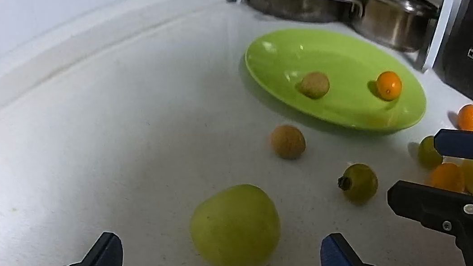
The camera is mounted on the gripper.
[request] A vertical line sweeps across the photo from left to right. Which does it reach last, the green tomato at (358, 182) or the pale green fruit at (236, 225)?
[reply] The green tomato
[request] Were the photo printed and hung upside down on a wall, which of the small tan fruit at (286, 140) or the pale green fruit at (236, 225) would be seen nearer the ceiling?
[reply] The pale green fruit
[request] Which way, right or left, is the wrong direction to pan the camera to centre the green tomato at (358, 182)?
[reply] Left
